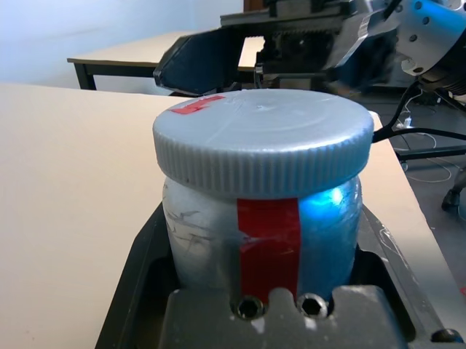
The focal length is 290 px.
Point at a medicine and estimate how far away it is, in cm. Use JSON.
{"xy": [261, 165], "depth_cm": 6.1}
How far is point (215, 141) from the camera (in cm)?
6.5
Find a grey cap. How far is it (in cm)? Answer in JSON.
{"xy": [251, 143], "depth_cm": 6.3}
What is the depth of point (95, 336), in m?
0.204
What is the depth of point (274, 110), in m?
0.083
